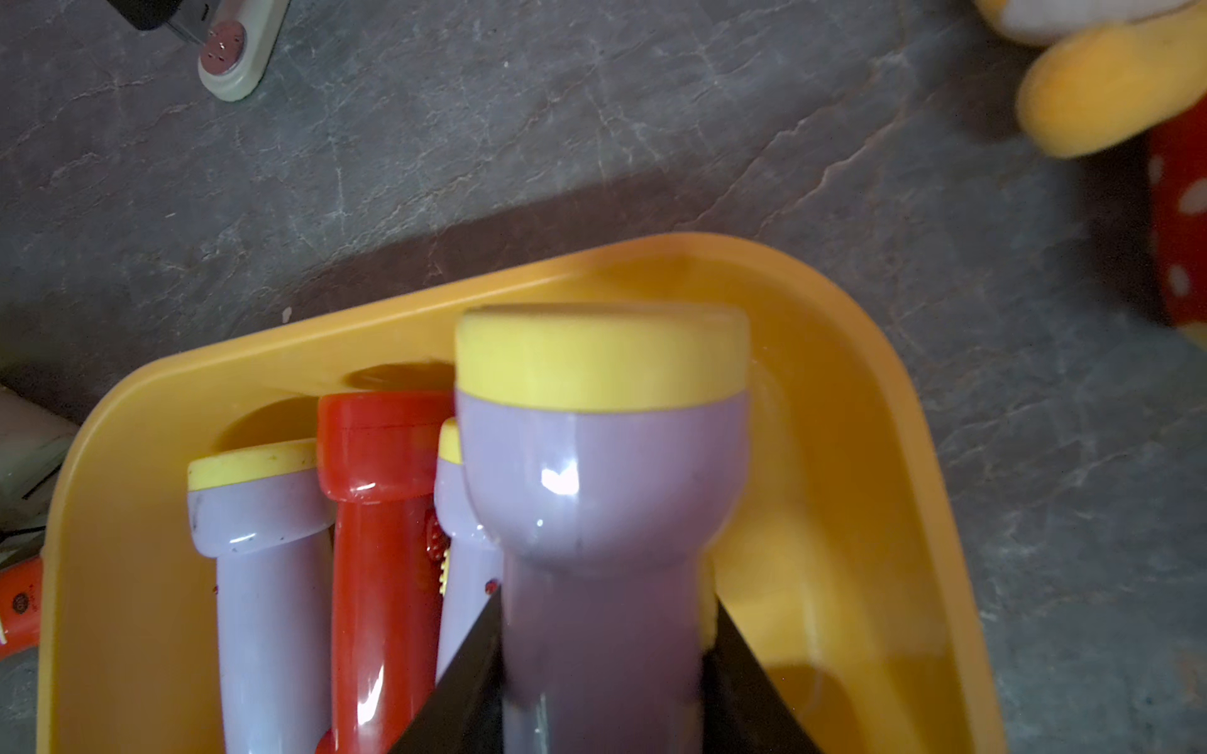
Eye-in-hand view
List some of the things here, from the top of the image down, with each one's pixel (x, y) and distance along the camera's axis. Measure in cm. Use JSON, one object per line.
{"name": "orange plastic object", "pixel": [377, 452], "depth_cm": 13.8}
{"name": "white cylindrical object", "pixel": [263, 513], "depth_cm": 14.3}
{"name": "white cylindrical object", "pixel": [474, 565], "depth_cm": 12.5}

